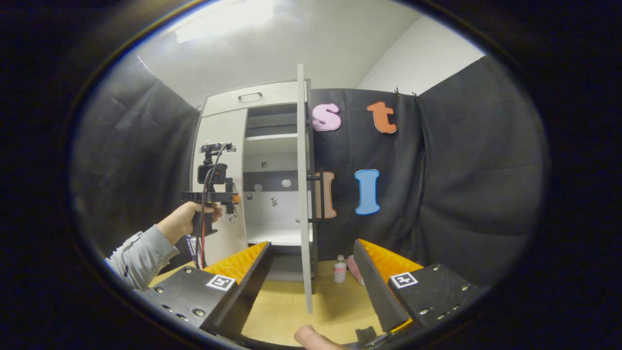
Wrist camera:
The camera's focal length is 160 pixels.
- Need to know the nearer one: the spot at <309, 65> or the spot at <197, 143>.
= spot at <197, 143>
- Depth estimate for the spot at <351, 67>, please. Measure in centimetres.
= 193.8
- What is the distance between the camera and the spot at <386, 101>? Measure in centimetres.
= 93.7
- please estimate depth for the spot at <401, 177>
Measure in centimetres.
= 88.4
